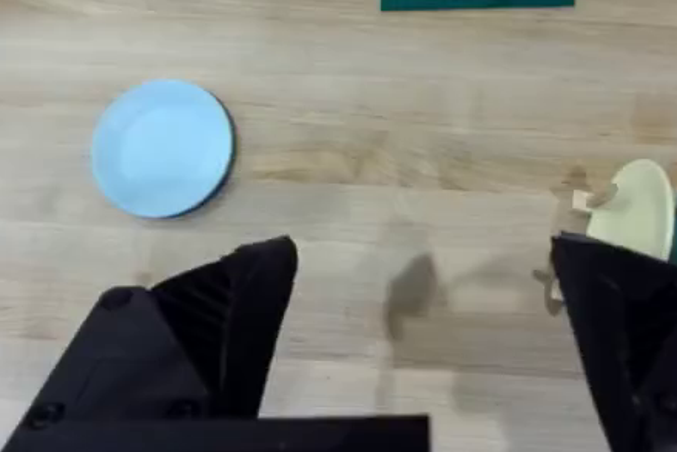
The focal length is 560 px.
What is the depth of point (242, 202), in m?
0.450
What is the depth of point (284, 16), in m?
0.476
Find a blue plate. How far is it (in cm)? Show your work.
Location: (164, 136)
Edge pixels: (93, 148), (233, 148)
Span in pixels = 233 - 93 = 140 px
Physical span ~ 11.7 cm
Depth = focal length * physical span / span in pixels = 560 * 11.7 / 140 = 46.8 cm
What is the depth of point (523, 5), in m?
0.465
